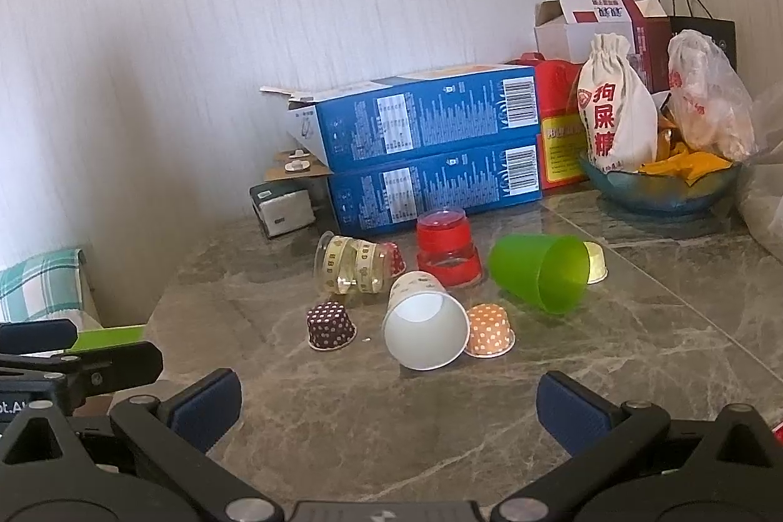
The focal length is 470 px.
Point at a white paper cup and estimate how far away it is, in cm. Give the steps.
Location: (427, 327)
Edges: (391, 353), (450, 296)
Apparent size = sqrt((450 - 391)^2 + (353 - 296)^2) = 82 px
Actual size ≈ 6.8 cm
Depth = focal length * actual size / apparent size = 470 * 6.8 / 82 = 39.0 cm
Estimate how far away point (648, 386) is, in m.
0.307
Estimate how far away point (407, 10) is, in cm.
78.3
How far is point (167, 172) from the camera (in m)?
0.824
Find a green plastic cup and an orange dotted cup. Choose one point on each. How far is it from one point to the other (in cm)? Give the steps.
Green plastic cup: at (545, 271), depth ≈ 40.9 cm
Orange dotted cup: at (493, 339), depth ≈ 38.2 cm
Gap across the image ≈ 7.8 cm
Depth gap = 40.9 - 38.2 = 2.7 cm
Distance = sqrt(gap across the image^2 + depth gap^2) = sqrt(7.8^2 + 2.7^2) = 8.3 cm
